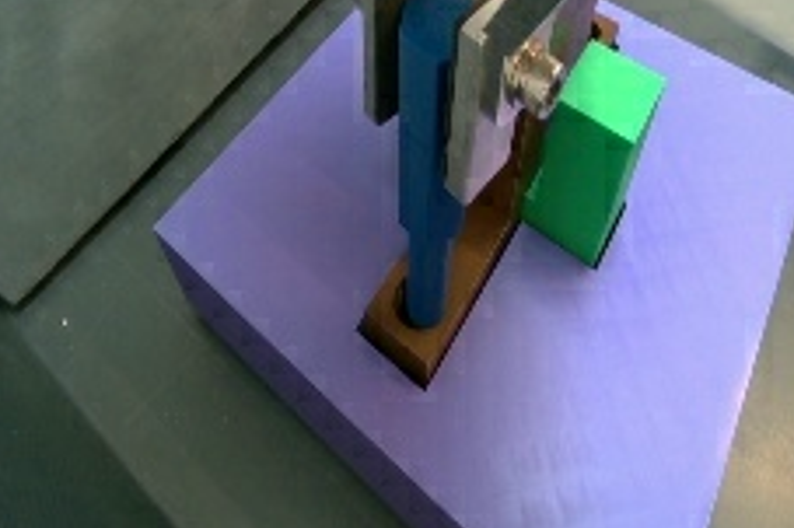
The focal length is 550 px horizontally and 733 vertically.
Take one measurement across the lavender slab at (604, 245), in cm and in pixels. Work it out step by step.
Actual span ≈ 23.9 cm
Edges: (372, 483), (761, 85)
Apparent span = √((761 - 372)² + (483 - 85)²) = 557 px
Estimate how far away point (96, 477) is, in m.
0.221
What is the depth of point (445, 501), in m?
0.187
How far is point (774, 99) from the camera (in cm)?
26.9
